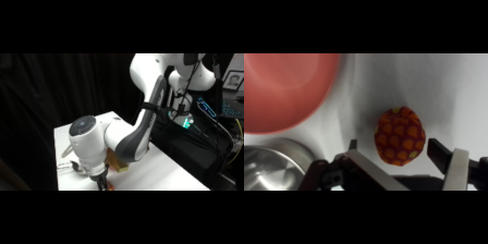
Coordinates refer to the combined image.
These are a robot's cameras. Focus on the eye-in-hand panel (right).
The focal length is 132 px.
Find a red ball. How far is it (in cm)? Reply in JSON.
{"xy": [400, 135], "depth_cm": 13.2}
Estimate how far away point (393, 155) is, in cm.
13.8
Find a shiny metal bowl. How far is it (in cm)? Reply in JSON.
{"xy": [271, 166], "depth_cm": 20.9}
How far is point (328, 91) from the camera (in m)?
0.114
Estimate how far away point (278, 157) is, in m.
0.204
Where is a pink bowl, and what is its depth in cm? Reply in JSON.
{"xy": [282, 89], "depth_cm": 17.3}
